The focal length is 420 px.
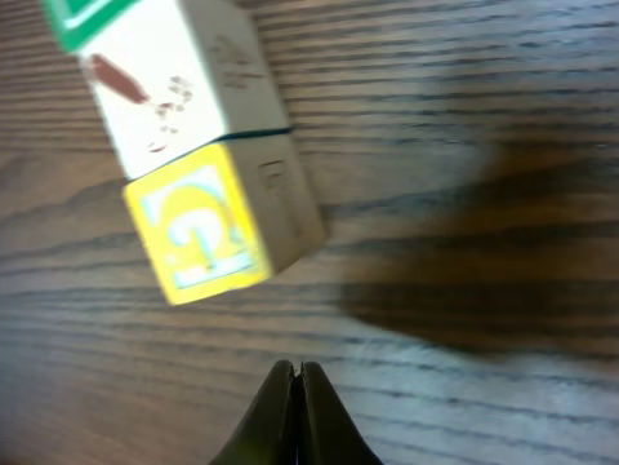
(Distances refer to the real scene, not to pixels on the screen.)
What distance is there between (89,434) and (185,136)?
0.533ft

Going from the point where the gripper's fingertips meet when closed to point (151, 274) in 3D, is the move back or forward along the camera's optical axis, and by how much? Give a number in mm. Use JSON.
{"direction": "forward", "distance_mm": 45}

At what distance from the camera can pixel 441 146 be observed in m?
0.093

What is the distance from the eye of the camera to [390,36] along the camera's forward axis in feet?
0.299

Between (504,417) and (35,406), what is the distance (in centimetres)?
20.3

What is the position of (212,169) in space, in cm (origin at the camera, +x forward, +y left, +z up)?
(8.2, 1.9, 1.2)

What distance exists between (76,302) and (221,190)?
0.113 metres

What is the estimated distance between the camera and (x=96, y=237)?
0.146 metres

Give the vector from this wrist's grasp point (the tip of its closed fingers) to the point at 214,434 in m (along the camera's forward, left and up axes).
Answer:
(0.052, 0.030, -0.037)

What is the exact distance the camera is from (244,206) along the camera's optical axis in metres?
0.082

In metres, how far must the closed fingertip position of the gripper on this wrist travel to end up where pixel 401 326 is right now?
0.032

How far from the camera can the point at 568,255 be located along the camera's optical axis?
0.290 feet

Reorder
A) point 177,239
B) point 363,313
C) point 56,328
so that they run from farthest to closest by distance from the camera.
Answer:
1. point 56,328
2. point 363,313
3. point 177,239

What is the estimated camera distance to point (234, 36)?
0.300ft

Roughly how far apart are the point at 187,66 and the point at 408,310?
7.5 cm

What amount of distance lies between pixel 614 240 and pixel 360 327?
6.0cm

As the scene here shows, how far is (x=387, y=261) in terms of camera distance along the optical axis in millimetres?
105

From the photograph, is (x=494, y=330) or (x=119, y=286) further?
(x=119, y=286)

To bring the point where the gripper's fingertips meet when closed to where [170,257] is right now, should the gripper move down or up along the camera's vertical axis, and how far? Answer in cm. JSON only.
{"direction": "up", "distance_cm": 2.9}

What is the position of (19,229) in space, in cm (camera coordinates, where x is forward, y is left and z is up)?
(16.4, 11.7, 0.1)

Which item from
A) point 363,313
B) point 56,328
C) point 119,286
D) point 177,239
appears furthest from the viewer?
point 56,328

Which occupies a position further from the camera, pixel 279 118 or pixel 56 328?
pixel 56 328

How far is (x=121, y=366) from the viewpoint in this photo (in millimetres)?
158

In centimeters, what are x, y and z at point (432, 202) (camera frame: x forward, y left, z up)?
(9.7, -2.8, 0.7)

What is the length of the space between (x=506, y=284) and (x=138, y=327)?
0.121 metres

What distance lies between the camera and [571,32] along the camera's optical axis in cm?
7.9
